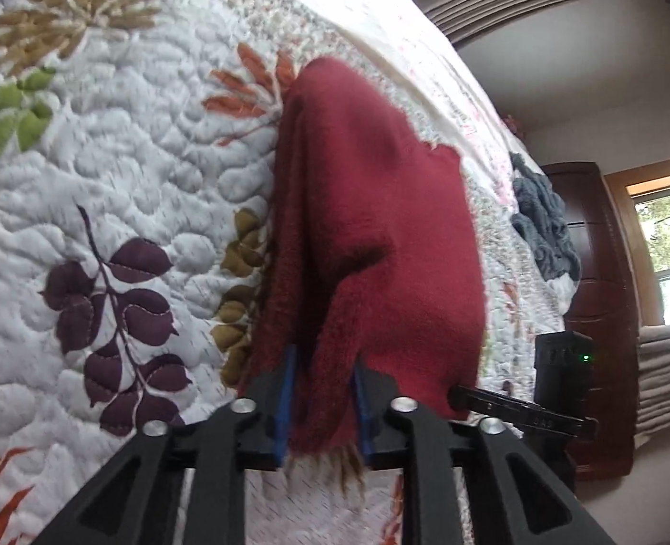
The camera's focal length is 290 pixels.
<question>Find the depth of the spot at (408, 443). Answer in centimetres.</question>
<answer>About 6.5 centimetres.</answer>
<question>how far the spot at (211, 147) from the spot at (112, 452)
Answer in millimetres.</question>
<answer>About 156 millimetres.</answer>
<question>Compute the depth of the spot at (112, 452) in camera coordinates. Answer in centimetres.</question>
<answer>About 7.2 centimetres.</answer>
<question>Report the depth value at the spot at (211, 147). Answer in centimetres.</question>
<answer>About 14.2 centimetres.</answer>
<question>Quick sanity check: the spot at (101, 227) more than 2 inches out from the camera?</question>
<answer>Yes.</answer>
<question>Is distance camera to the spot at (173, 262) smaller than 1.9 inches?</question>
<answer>No.</answer>
